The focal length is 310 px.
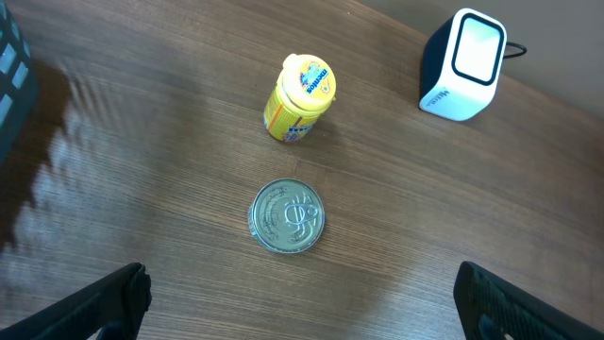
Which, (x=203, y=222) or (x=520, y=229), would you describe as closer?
(x=203, y=222)

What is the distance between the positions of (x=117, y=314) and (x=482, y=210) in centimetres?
46.1

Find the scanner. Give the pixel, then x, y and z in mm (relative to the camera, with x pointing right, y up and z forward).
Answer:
(462, 64), at (209, 138, 396)

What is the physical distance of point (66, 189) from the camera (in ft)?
0.926

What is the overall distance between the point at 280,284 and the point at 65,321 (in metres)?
0.269

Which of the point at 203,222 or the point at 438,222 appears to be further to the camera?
the point at 438,222

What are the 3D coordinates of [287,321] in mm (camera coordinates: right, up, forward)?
(-16, -153, 309)

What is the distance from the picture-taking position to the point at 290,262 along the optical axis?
0.327 metres

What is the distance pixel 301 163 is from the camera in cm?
36.2

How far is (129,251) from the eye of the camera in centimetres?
28.4

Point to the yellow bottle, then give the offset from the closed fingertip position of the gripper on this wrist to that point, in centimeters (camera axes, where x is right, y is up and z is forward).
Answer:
(299, 97), offset (-0.2, 9.9, 18.0)

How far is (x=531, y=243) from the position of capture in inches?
17.25

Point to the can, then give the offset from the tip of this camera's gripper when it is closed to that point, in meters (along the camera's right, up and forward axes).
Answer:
(285, 216), offset (-0.016, -0.012, 0.210)

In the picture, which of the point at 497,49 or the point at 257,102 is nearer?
the point at 257,102

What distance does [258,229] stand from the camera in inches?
11.66

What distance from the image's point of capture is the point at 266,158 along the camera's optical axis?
0.351 metres

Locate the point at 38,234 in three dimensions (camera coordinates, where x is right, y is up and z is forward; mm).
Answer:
(-233, -56, 266)

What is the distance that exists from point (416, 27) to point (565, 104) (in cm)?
32.5

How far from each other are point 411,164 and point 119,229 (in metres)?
0.348

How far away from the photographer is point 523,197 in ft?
1.503
